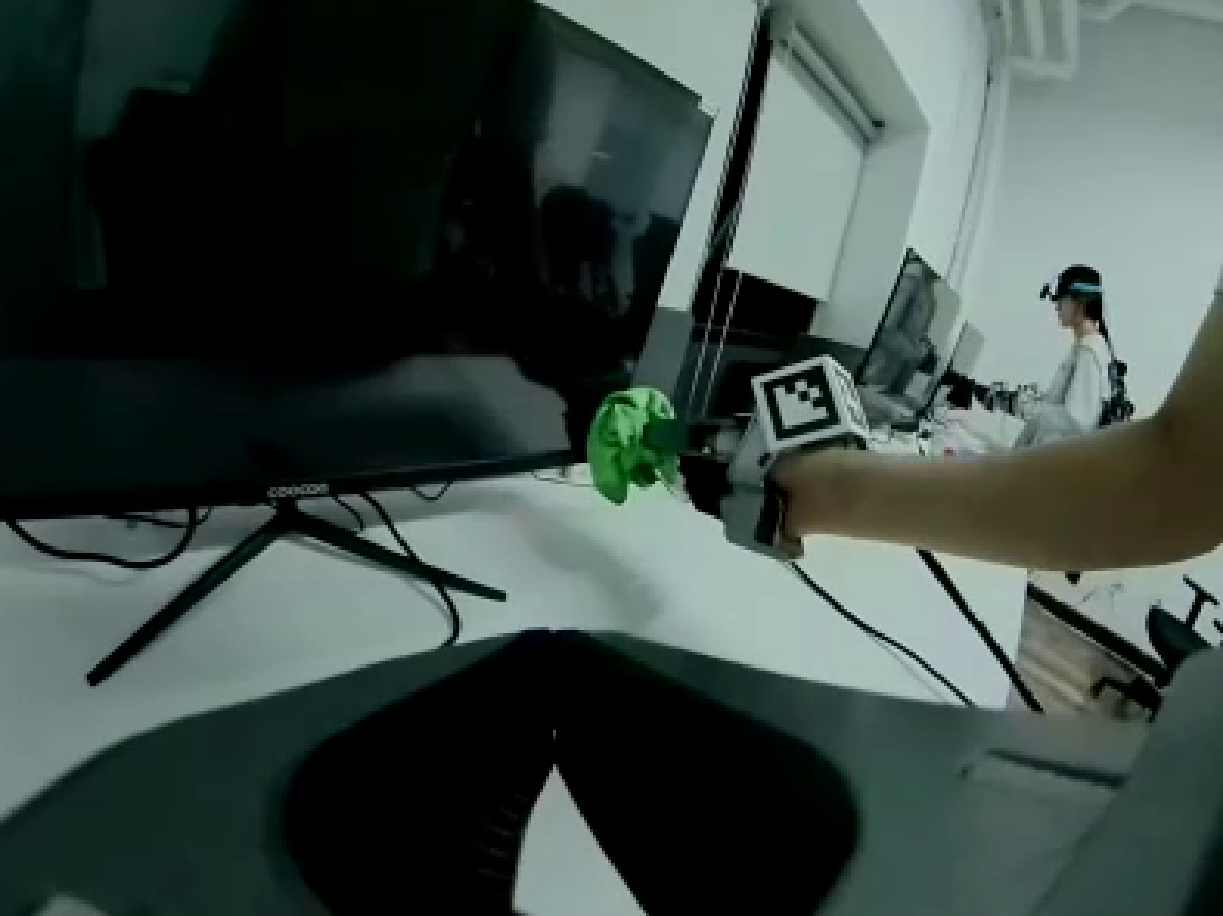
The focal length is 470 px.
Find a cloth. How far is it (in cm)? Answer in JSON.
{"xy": [637, 442], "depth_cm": 45.2}
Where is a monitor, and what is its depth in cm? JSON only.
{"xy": [240, 209], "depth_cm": 22.0}
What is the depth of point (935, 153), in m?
1.27
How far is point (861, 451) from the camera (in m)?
0.33
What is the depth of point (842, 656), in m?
0.40
